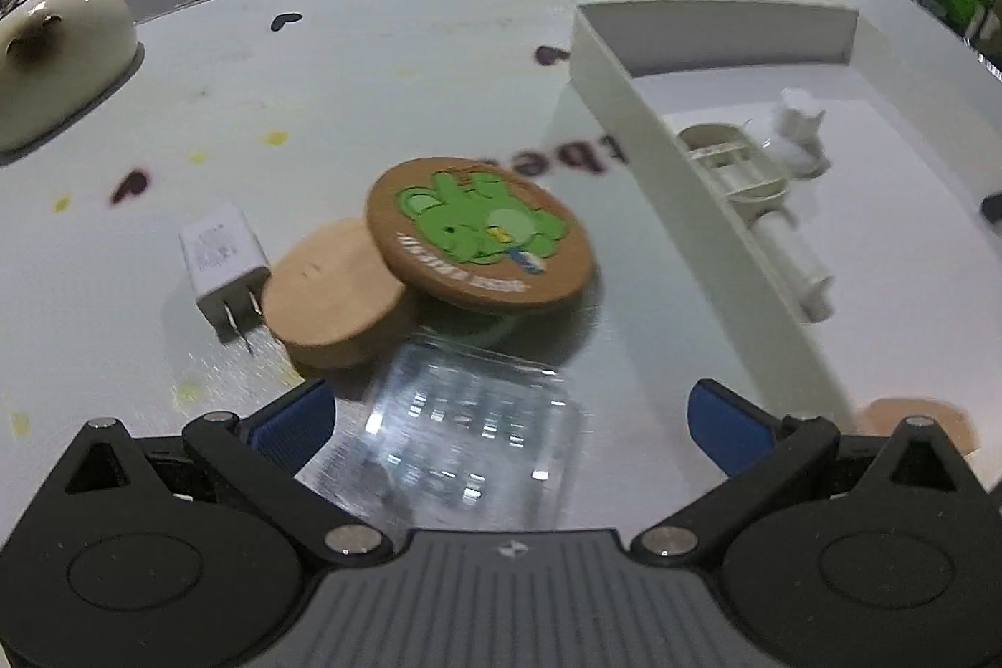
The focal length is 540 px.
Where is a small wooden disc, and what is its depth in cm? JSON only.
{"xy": [474, 236], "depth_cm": 20.8}
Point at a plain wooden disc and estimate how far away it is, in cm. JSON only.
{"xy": [880, 417], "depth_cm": 17.2}
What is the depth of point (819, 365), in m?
0.155
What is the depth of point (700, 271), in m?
0.226
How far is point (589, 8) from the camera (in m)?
0.291
